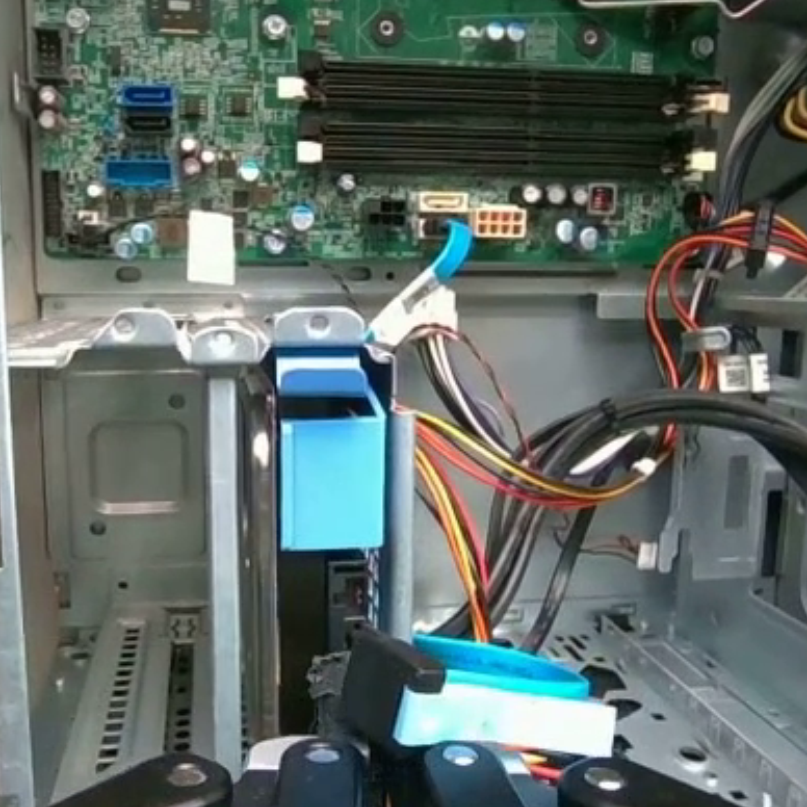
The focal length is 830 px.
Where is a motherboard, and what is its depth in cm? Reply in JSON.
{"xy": [348, 71], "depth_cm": 28.3}
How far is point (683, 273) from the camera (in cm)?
31.0
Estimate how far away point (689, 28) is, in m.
0.301
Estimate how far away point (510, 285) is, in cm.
31.8
